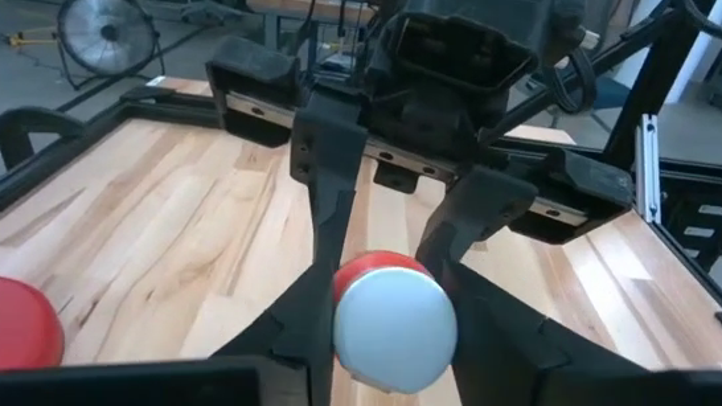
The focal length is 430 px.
**Question:** How far off is point (95, 135) from whoever took this picture? Measure in metres.
**Answer:** Depth: 0.556m.

**Question:** Pick the farther one: point (693, 224) or point (333, 19).
**Answer:** It's point (333, 19).

**Question:** So is point (488, 364) further from the camera than 0.2m, would you say? True or false?
**Answer:** False.

**Question:** Give the depth of point (165, 291) relative to the camera. Measure in metres.
**Answer:** 0.358m from the camera.

**Question:** In this picture, how far from the camera is point (484, 378)? Measure in metres.
**Answer:** Somewhere near 0.077m.

**Question:** What is the direct line distance between point (488, 364) and point (682, 195)? Measure in metres.
**Answer:** Approximately 0.732m.

